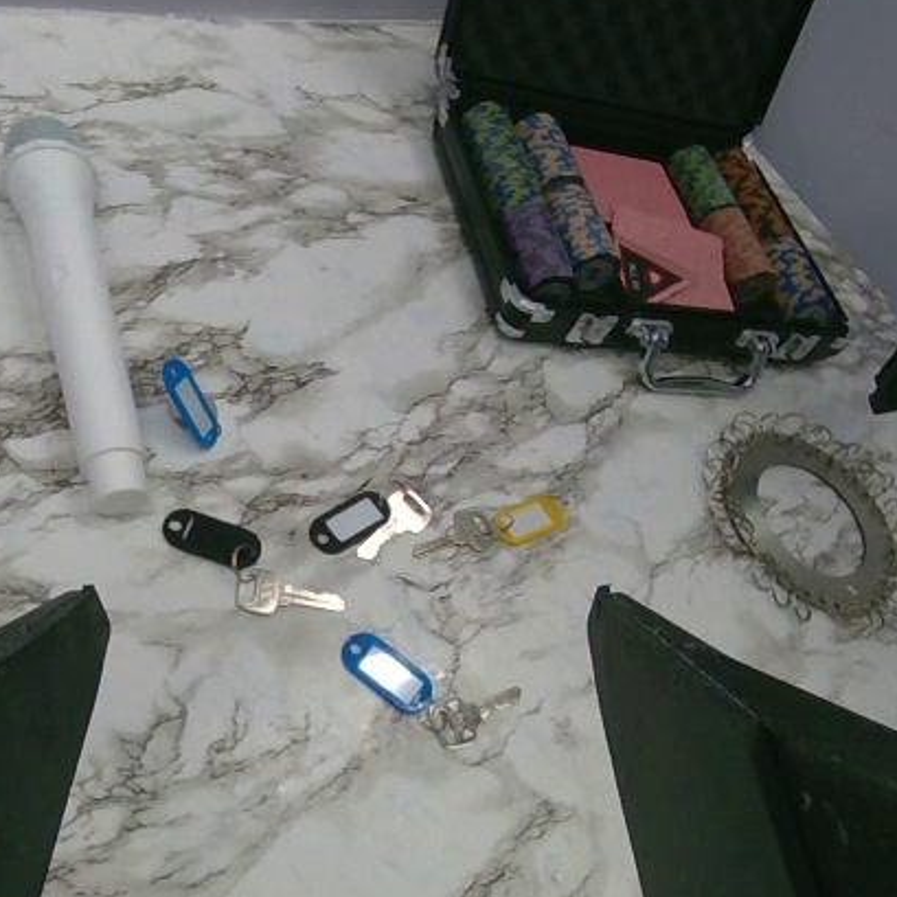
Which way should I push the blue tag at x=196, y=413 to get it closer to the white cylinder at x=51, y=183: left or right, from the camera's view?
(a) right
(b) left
b
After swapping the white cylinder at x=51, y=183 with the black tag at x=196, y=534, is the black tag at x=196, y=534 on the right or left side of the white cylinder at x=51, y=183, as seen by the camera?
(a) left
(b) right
a
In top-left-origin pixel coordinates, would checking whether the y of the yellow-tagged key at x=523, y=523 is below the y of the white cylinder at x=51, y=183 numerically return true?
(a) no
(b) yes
a
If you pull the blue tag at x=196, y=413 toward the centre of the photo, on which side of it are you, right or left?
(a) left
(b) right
b
